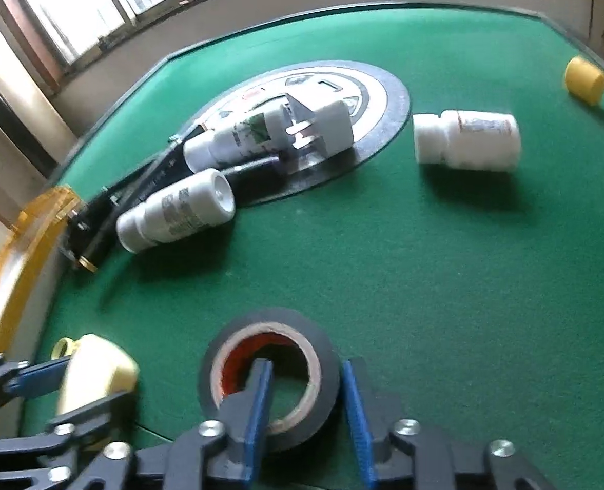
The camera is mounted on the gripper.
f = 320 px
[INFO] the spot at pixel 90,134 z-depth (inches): 18.4
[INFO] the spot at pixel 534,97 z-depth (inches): 7.9
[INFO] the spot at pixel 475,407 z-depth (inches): 3.9
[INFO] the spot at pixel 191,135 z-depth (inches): 9.2
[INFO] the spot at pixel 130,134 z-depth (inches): 15.1
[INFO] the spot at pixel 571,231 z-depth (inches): 5.0
